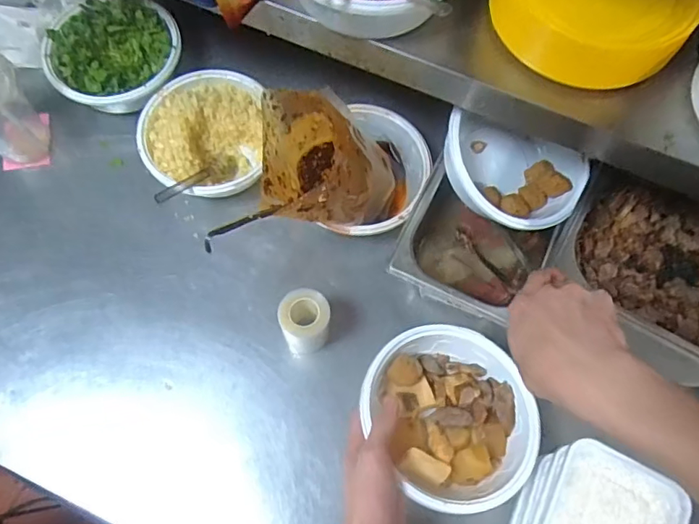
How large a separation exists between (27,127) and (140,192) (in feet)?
0.518

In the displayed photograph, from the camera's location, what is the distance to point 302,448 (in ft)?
1.934

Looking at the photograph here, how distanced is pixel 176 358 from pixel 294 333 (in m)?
0.161

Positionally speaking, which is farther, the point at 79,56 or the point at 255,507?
the point at 79,56

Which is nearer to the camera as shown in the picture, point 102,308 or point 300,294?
point 300,294

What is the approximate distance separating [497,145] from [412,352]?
261 millimetres

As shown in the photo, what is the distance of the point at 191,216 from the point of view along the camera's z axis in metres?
0.682

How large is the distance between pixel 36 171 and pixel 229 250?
292 mm

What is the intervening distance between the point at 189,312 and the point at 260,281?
9.1 cm

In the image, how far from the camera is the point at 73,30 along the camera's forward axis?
70.9 cm

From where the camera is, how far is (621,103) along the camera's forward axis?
0.486m

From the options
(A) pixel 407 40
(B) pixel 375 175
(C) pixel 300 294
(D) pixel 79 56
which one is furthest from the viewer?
(D) pixel 79 56

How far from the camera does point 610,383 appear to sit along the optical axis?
1.110 feet

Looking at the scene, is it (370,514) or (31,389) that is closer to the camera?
(370,514)

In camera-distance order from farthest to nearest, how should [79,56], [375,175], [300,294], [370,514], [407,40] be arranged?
[79,56] > [375,175] > [300,294] > [407,40] > [370,514]

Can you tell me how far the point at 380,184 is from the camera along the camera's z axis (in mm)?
637

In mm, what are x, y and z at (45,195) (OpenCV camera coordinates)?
(-400, -88, 709)

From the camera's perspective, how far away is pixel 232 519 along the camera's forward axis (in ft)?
1.859

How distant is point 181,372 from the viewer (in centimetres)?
61.7

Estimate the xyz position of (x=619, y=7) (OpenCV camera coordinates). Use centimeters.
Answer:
(22.8, -21.4, 45.3)

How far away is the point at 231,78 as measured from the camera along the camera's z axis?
0.696 m

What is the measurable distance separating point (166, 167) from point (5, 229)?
0.767ft

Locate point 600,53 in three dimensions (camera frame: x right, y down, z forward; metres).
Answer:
(0.213, -0.178, 0.458)
